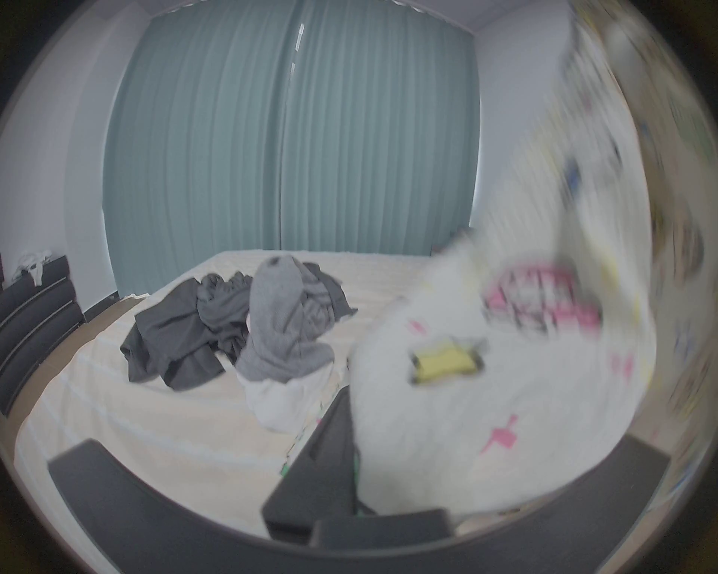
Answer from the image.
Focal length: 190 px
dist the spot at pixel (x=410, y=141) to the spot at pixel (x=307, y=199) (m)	0.9
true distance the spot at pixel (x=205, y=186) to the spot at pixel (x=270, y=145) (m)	0.5
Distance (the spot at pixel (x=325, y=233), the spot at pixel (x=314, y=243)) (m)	0.1
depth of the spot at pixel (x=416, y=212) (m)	1.5
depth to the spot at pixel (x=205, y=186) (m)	1.0
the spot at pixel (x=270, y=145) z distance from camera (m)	1.0
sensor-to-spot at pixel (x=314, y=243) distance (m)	1.4
